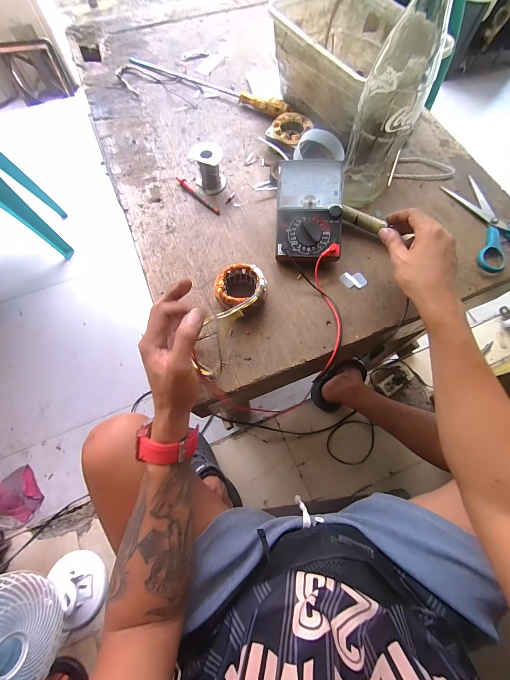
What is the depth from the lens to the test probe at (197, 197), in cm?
49.4
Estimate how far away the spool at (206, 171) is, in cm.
48.3
